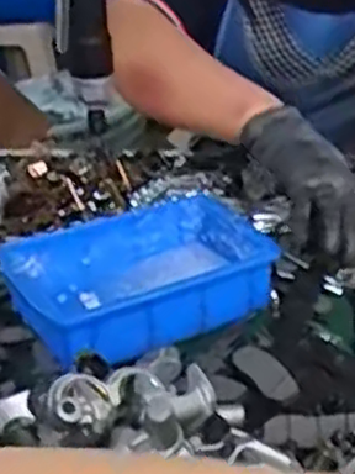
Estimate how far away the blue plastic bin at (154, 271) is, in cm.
71.3
